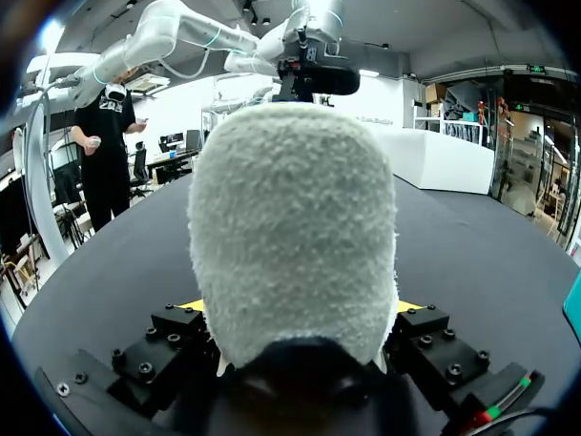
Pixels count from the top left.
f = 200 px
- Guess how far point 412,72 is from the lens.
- 327.4 cm
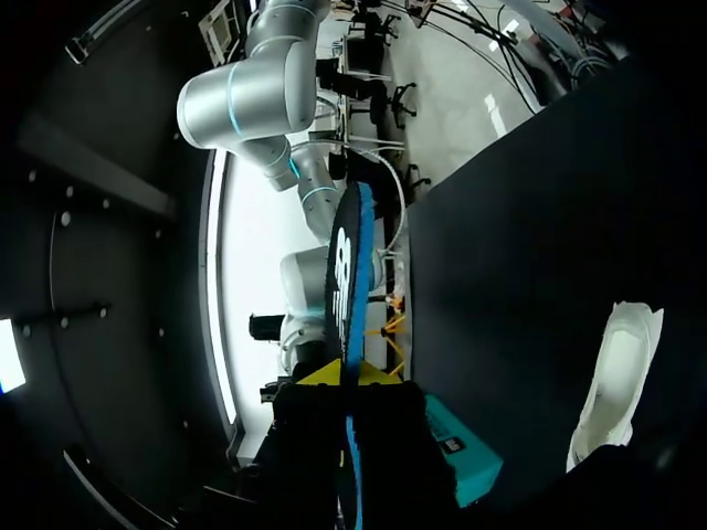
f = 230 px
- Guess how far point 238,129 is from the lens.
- 22.1 cm
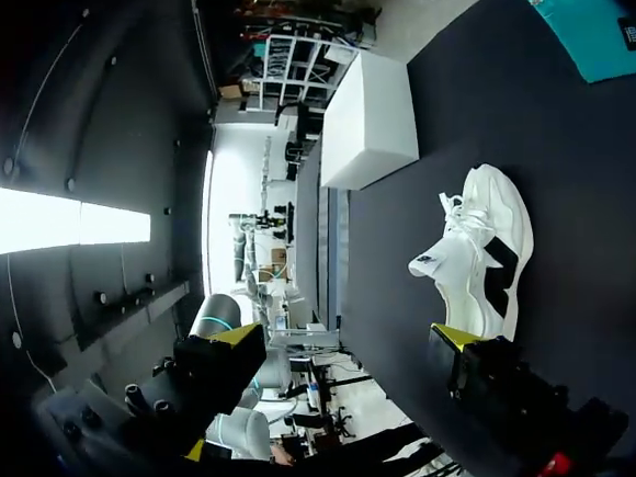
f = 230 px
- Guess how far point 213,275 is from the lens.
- 443.7 cm
